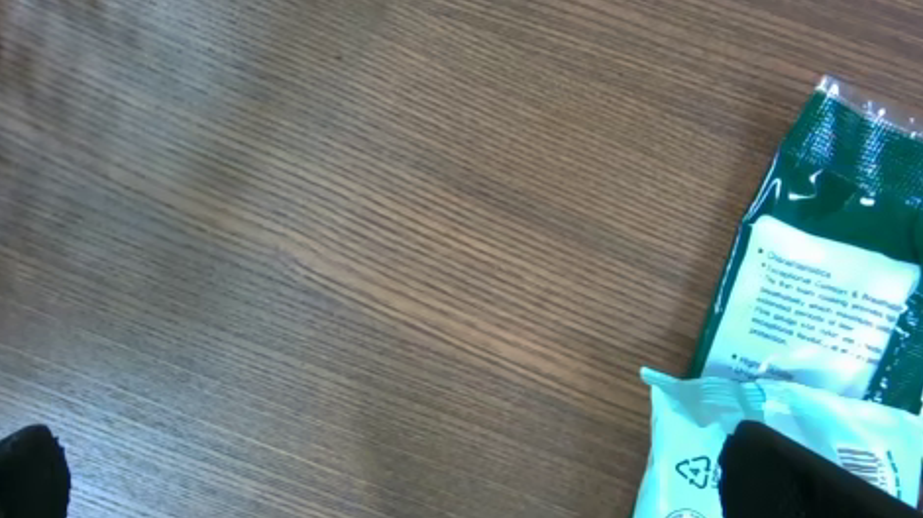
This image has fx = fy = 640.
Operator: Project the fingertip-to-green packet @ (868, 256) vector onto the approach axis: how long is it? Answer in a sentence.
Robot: It's 0.107 metres.
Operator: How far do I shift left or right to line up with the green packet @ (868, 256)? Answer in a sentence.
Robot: That's 0.150 metres to the right.
